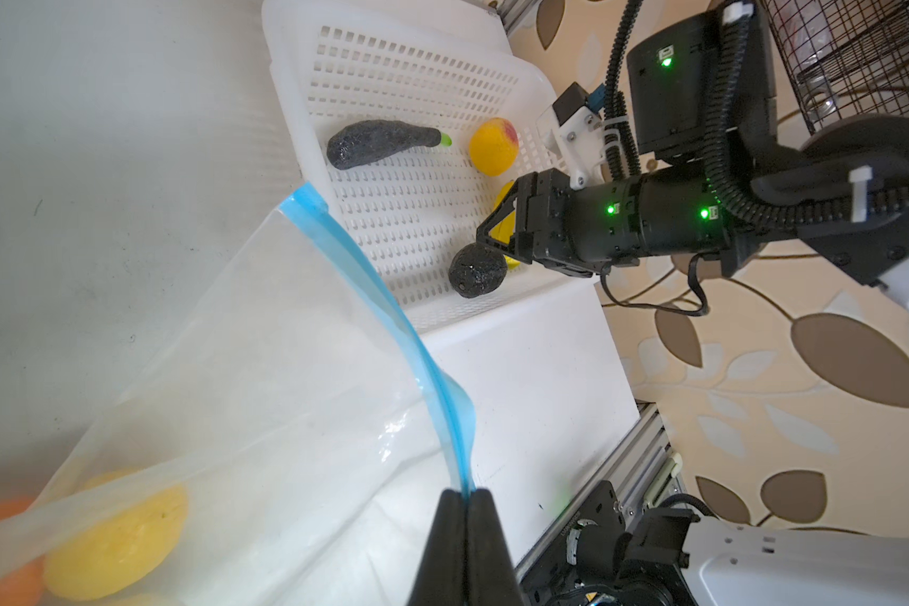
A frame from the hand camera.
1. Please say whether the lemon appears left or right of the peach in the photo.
Left
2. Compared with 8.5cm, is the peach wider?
No
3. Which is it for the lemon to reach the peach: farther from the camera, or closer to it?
Farther
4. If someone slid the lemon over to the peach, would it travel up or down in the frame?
Up
